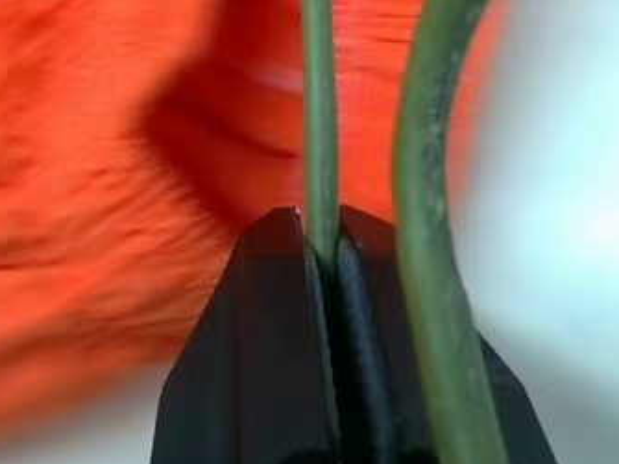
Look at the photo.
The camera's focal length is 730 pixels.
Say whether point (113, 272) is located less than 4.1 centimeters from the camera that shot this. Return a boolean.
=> False
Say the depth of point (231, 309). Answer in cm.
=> 7.1 centimeters
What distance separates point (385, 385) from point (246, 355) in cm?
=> 1.2 centimeters
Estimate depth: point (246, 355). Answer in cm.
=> 6.6 centimeters
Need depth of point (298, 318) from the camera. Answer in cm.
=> 7.0 centimeters
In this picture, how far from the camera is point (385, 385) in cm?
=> 6.6 centimeters
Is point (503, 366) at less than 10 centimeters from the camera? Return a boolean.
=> True
